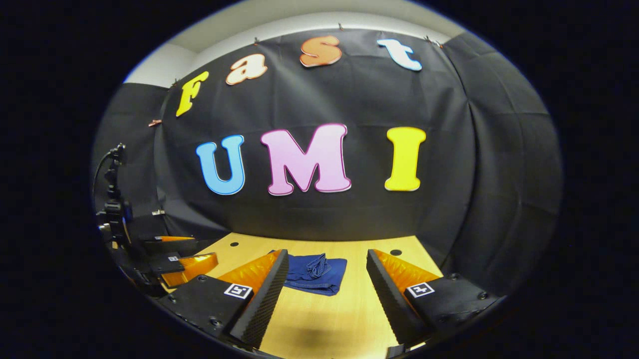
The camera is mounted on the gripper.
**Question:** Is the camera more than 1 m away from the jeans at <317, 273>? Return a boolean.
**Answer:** False

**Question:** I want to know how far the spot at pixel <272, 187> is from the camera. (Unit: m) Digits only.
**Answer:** 0.733

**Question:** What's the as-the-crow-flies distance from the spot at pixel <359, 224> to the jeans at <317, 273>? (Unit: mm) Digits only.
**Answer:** 354

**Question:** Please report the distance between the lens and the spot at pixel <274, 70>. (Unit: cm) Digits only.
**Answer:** 62.2

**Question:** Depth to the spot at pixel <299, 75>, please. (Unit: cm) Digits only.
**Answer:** 60.9

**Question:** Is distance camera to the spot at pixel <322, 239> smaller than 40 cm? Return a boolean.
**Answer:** False

